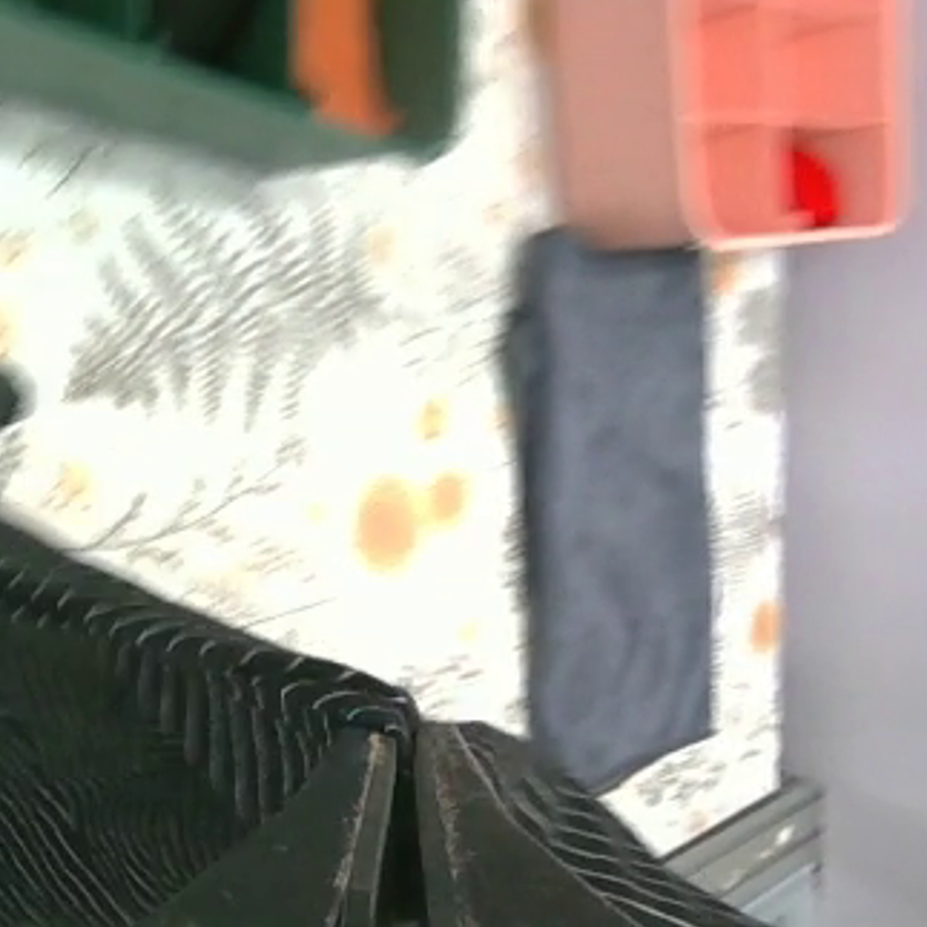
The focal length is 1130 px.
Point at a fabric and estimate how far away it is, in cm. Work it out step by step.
Location: (604, 342)
Endpoints: (603, 255), (619, 783)
Span in the image = √((619 − 603)² + (783 − 255)²) = 528 px
Physical span ≈ 28.7 cm
Depth = focal length × physical span ÷ span in the image = 1130 × 28.7 ÷ 528 = 61.4 cm
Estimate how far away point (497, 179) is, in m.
0.538
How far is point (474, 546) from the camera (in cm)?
55.1
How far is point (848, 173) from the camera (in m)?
0.666
